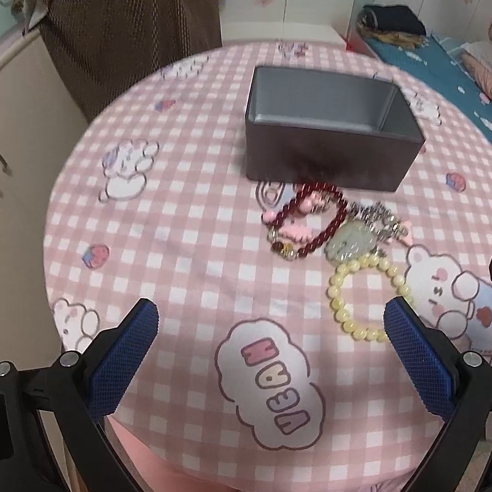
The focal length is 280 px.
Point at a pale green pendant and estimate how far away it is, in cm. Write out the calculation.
Location: (350, 241)
Edges: (340, 225), (356, 258)
Apparent span = √((356 - 340)² + (258 - 225)²) = 37 px
Physical span ≈ 2.9 cm
Depth = focal length · physical span / apparent span = 280 · 2.9 / 37 = 21.9 cm
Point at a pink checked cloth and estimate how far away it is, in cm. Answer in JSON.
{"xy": [191, 245], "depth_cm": 21.3}
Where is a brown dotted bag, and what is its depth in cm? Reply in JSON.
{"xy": [128, 23], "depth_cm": 57.2}
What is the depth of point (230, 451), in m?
0.14
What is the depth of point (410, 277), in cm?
20.8
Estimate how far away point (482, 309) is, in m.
0.19
